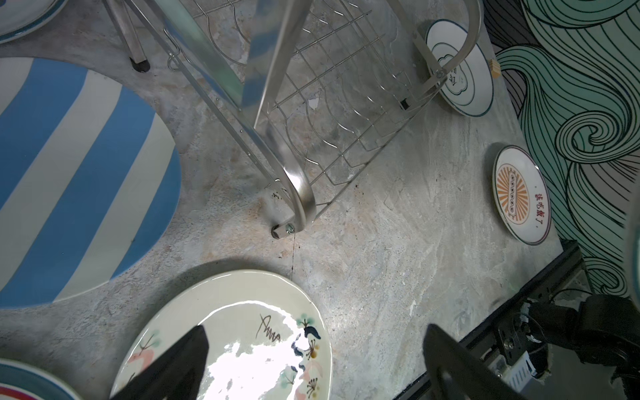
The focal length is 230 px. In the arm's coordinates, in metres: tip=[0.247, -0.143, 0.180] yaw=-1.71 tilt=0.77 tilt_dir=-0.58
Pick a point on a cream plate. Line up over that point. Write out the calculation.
Cream plate: at (235, 312)
Spot straight below the gripper: (256, 289)
Error right in the image ~ -0.019 m
Error up in the image ~ -0.022 m
Image right, in the arm's axes = (cos(yaw), sin(yaw)) = (cos(-1.71), sin(-1.71)) = (-0.139, -0.990)
Image up, in the arm's axes = (-sin(yaw), cos(yaw)) = (0.990, -0.139)
Move = error right * image right + error up * image up = -0.019 * (-0.139, -0.990) + (-0.022) * (0.990, -0.139) = (-0.019, 0.022) m
Target = tip + move = (0.247, -0.143) + (-0.019, 0.022) = (0.228, -0.121) m
Distance to move = sqrt((-0.019)**2 + 0.022**2) = 0.029 m
Lined up before moving (within 0.02 m)? 0.029 >= 0.02, so no
